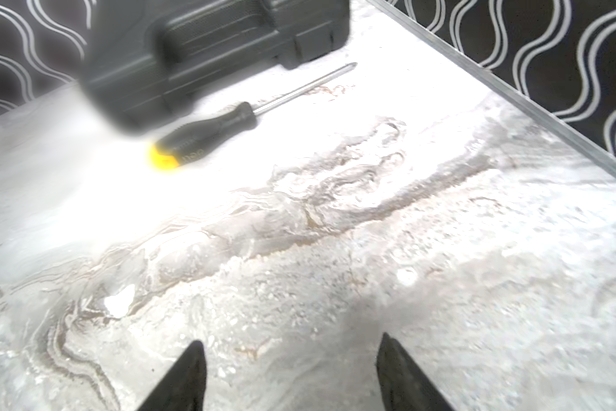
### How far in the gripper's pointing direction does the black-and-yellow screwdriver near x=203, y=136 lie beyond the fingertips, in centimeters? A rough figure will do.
~17 centimeters

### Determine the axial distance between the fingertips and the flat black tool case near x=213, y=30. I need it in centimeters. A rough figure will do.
~24 centimeters

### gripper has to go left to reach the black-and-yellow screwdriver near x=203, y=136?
yes

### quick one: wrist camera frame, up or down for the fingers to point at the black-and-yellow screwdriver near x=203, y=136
up

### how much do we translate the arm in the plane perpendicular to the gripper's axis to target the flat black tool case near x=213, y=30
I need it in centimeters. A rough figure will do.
8 centimeters left; 9 centimeters up

